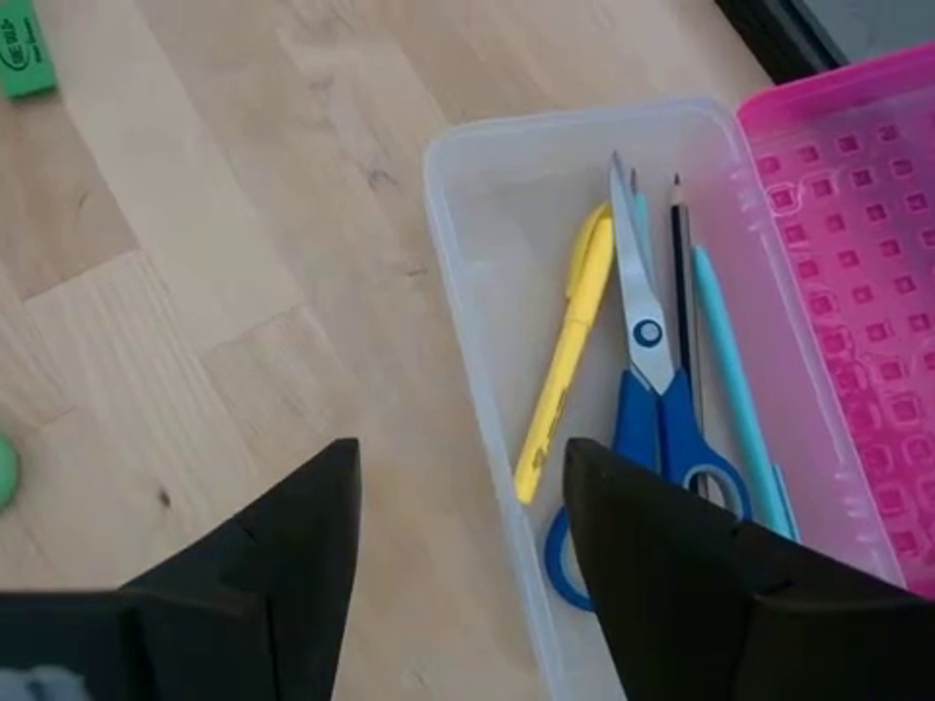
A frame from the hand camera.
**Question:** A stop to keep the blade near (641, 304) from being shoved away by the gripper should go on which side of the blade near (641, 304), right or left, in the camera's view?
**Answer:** right

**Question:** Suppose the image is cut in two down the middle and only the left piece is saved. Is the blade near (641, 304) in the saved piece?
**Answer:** no

